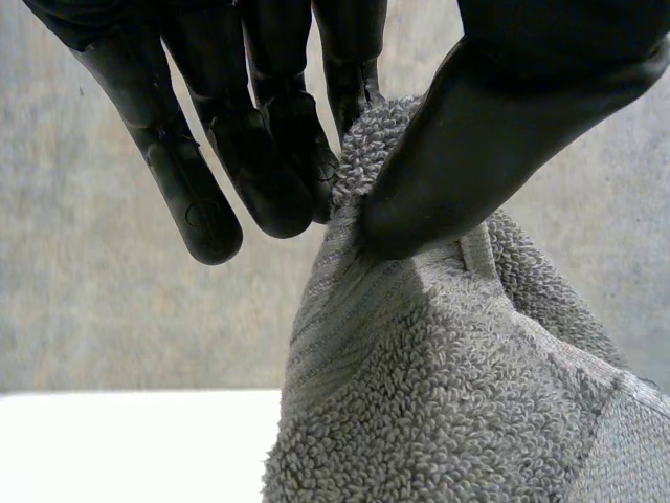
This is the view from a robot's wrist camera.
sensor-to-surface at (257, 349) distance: 72.8 cm.
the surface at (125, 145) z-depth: 63.9 cm.
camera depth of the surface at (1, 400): 60.6 cm.
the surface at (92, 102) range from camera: 62.0 cm.
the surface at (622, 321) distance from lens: 94.8 cm.
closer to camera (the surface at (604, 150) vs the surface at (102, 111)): The surface at (102, 111).
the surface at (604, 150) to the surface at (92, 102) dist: 98.8 cm.
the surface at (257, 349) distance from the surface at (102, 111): 45.7 cm.
